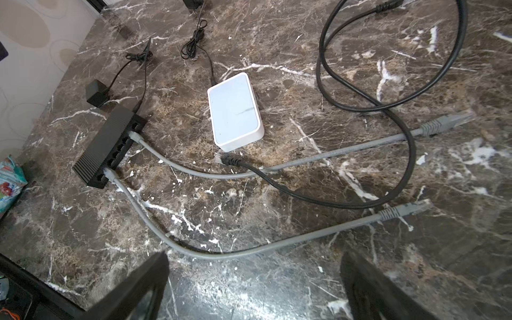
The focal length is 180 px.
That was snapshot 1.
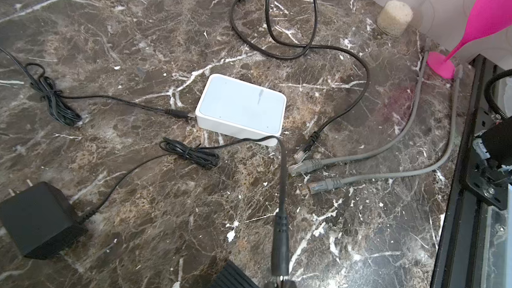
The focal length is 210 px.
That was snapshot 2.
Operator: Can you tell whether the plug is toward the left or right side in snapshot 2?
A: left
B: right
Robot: A
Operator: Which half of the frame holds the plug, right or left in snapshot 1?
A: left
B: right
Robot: A
